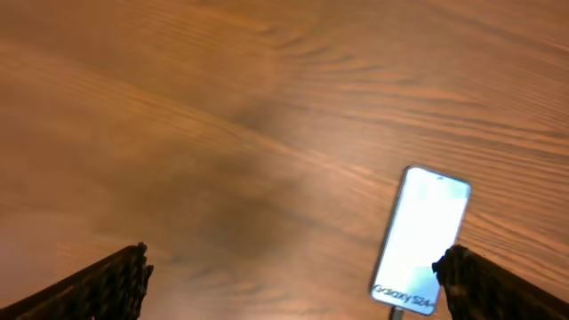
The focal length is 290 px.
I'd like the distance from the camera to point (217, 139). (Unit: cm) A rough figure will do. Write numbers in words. Thirty-three centimetres.
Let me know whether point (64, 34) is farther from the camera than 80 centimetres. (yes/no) No.
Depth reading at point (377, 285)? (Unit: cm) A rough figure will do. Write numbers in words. Thirty-three centimetres.
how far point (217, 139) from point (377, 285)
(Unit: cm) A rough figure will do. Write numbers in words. Twenty-five centimetres.
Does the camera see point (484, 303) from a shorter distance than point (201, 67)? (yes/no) Yes.
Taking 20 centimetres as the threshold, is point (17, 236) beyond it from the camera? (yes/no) Yes.
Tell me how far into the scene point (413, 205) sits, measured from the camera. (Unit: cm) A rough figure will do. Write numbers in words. Thirty-three centimetres.
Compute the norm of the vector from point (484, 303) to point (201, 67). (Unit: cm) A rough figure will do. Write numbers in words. Thirty-three centimetres.
